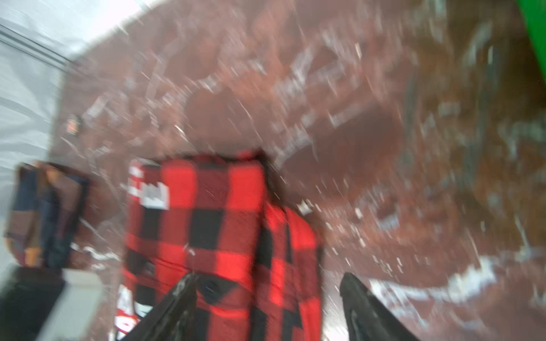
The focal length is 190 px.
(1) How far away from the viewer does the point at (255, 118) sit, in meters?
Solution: 0.243 m
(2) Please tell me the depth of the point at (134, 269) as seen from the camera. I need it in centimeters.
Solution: 23.0 cm
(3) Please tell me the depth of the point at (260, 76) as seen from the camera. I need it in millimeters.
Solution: 249 mm
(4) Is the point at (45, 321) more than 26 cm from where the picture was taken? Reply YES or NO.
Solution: NO
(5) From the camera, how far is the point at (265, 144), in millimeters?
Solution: 232 mm
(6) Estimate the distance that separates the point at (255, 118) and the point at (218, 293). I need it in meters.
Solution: 0.184 m
